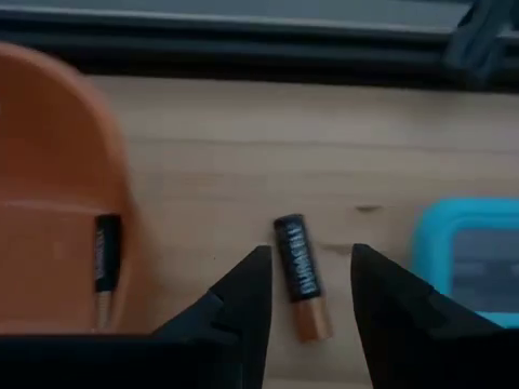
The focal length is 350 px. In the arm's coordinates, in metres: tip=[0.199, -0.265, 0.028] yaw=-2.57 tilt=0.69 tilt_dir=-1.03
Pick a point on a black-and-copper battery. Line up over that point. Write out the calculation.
Black-and-copper battery: at (304, 285)
Going straight down, the gripper lands at: (293, 268)
Error right in the image ≈ 0.004 m
Error up in the image ≈ -0.007 m
Image right, in the arm's axes = (cos(yaw), sin(yaw)) = (cos(-2.57), sin(-2.57)) = (-0.841, -0.541)
Image up, in the arm's axes = (-sin(yaw), cos(yaw)) = (0.541, -0.841)
Move = error right × image right + error up × image up = 0.004 × (-0.841, -0.541) + (-0.007) × (0.541, -0.841) = (-0.007, 0.004) m
New position = tip + move = (0.199, -0.265) + (-0.007, 0.004) = (0.192, -0.261) m
Distance to move = √((-0.007)² + 0.004²) = 0.008 m
Lined up to begin with (within 0.02 m)? 0.008 < 0.02, so yes
